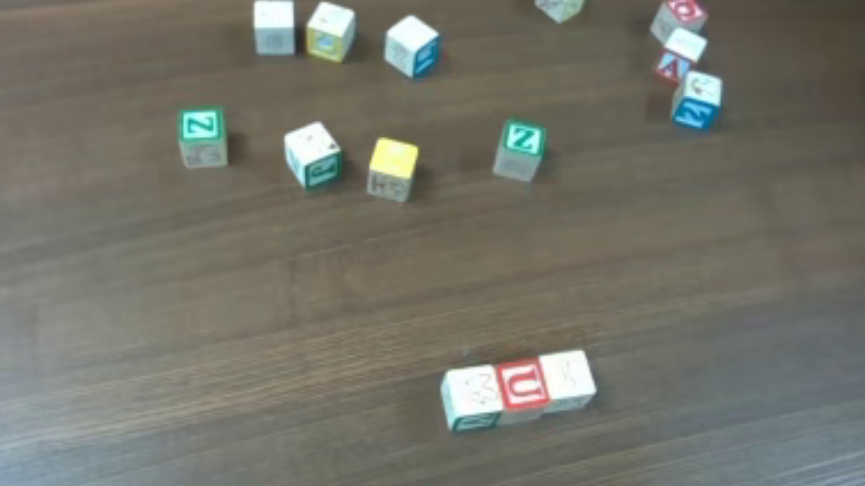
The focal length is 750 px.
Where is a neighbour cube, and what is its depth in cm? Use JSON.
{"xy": [310, 150], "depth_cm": 52.4}
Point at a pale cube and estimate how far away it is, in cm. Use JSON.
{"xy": [274, 28], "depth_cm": 57.9}
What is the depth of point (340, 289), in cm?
50.7
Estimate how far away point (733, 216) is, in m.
0.570
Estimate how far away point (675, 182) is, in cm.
58.0
